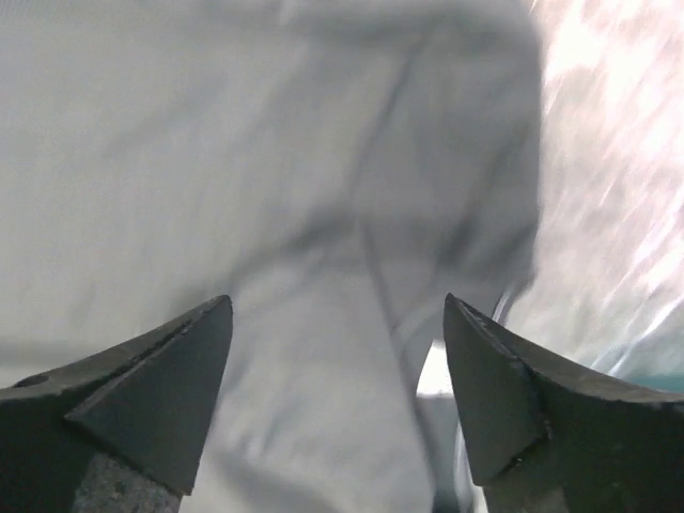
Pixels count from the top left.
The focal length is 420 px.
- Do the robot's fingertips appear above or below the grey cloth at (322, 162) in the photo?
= below
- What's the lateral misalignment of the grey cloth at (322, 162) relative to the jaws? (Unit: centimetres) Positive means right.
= -1.0
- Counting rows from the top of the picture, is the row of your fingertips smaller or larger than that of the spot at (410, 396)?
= smaller
